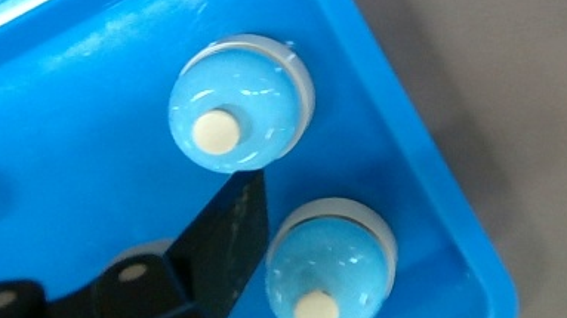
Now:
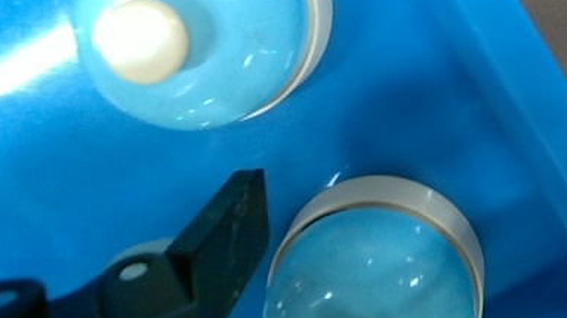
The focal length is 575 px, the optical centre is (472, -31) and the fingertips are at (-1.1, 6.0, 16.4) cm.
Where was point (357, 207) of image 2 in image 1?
[325, 218]
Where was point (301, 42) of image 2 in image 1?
[298, 121]
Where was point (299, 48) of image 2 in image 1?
[297, 124]
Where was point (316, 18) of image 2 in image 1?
[306, 106]
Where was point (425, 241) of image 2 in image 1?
[363, 240]
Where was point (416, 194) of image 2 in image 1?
[360, 211]
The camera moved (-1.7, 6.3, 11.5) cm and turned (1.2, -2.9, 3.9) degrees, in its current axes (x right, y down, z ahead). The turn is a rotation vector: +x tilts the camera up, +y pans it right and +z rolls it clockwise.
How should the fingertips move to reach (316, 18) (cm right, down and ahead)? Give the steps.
In image 1: (306, 106)
Lens distortion: small
Without the rotation = (306, 106) rotated by (-1.2, 2.9, -3.9) degrees = (346, 127)
Shift in y = 127 - 18 = 109 px
Pixels from centre = 127 - (-31) = 158 px
Depth = (focal length × move down - pixels from centre × move ahead) / shift = (575 × 6.3 - 158 × 11.5) / 109 = (3622.5 - 1817) / 109 = 1805.5 / 109 = 16.6 cm
Right of the camera = (x - centre x) × depth / focal length = (316 - 472) × 16.6 / 575 = -4.5 cm
Down from the camera = (y - centre y) × depth / focal length = (18 - (-31)) × 16.6 / 575 = 1.4 cm
Offset = (right, down, depth) - fingertips = (-4.5, 1.4, 16.6) - (-1.1, 6.0, 16.4) = (-3.4, -4.6, 0.2) cm
Between the fingers? no
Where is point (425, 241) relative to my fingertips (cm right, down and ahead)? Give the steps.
In image 1: (363, 240)
Lens distortion: small, but the parallax is too slight for a reliable depth
Estimated depth ≈ 15.3 cm
Right of the camera = (x - centre x) × depth / focal length = (425 - 472) × 15.3 / 575 = -1.3 cm
Down from the camera = (y - centre y) × depth / focal length = (241 - (-31)) × 15.3 / 575 = 7.2 cm
Offset = (right, down, depth) - fingertips = (-1.3, 7.2, 15.3) - (-1.1, 6.0, 16.4) = (-0.2, 1.2, -1.1) cm
Between the fingers? maybe
